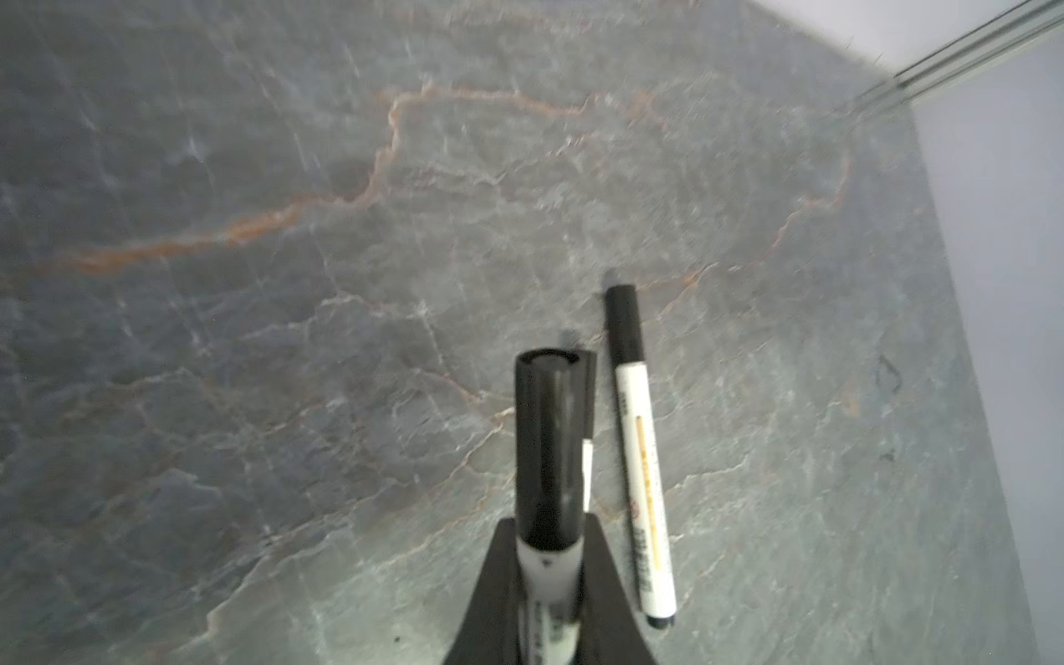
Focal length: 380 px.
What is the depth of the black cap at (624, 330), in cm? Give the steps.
True size ≈ 3.4 cm
Endpoints: (618, 285), (629, 362)
Size in the image = sqrt((629 - 618)^2 + (362 - 285)^2) = 78 px
Distance from the camera = focal length * true size / size in the image = 380 * 3.4 / 78 = 16.6 cm
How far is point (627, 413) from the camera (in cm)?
16.6
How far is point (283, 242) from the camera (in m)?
0.12
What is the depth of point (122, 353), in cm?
9.9
